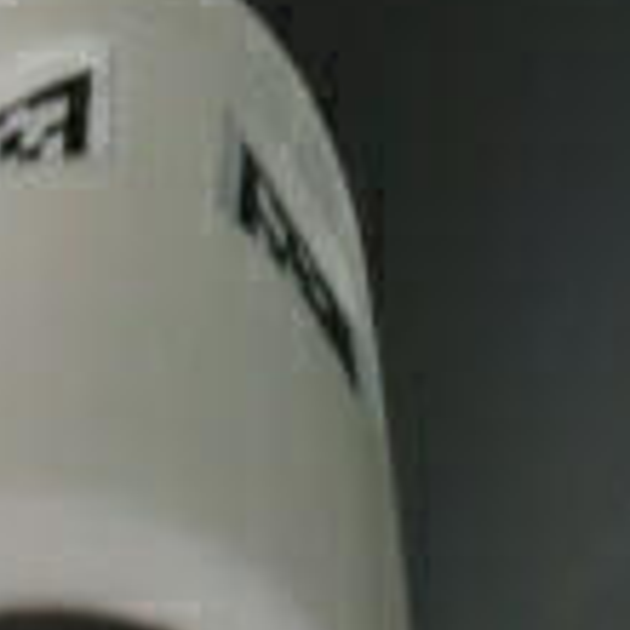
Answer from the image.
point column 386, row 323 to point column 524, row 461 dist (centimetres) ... 5
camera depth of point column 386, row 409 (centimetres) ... 25
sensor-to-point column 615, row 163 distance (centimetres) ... 25
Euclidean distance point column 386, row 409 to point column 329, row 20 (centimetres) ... 6
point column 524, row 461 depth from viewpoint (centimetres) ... 25
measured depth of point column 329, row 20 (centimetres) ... 24
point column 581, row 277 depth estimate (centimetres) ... 25
